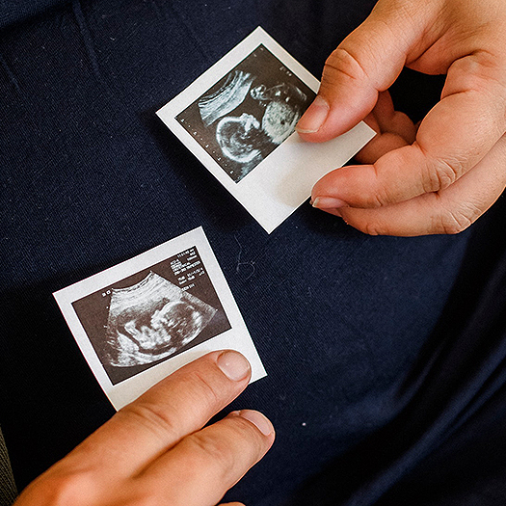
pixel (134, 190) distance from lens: 26.1 cm
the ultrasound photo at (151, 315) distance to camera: 26.6 cm
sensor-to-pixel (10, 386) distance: 25.0 cm
